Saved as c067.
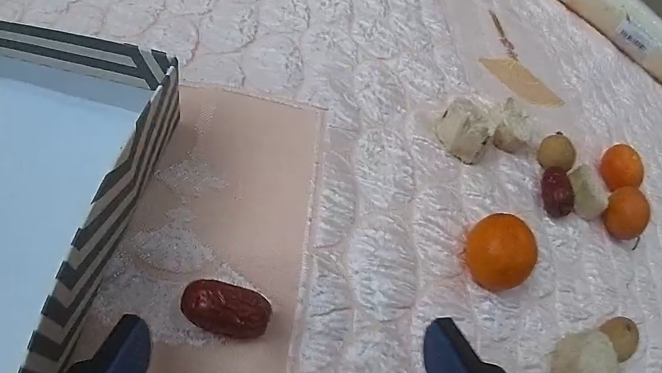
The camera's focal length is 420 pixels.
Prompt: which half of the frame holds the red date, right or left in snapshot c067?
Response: left

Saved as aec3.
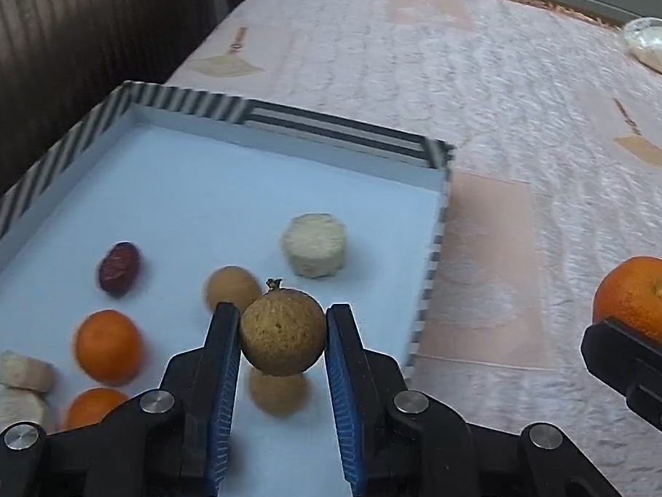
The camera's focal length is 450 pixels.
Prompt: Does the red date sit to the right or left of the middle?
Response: left

